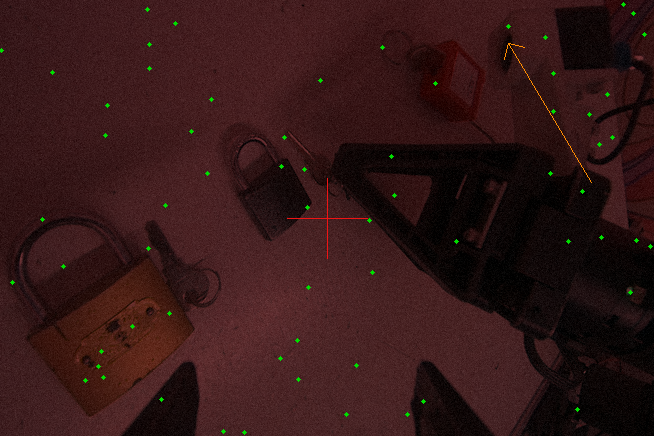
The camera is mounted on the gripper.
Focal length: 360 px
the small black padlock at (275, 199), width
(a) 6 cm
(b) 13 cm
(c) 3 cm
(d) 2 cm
c
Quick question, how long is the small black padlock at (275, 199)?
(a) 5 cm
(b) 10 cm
a
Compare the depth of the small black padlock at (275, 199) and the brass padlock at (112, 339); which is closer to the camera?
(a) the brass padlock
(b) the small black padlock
a
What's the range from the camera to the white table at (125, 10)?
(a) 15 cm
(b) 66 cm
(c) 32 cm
a
